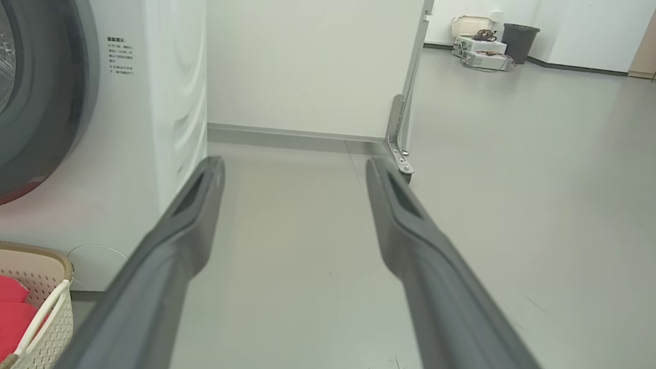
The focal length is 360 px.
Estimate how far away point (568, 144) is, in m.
1.442
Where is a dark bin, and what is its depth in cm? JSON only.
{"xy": [519, 33], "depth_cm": 274.5}
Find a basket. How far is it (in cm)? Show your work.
Pixel: (467, 24)
Endpoints: (451, 28), (491, 23)
Size in pixels = sqrt((491 - 451)^2 + (28 - 23)^2) = 40 px
True size ≈ 31.4 cm
Depth = focal length * true size / size in pixels = 360 * 31.4 / 40 = 282.6 cm
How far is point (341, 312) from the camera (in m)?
0.642
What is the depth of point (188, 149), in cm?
67.2
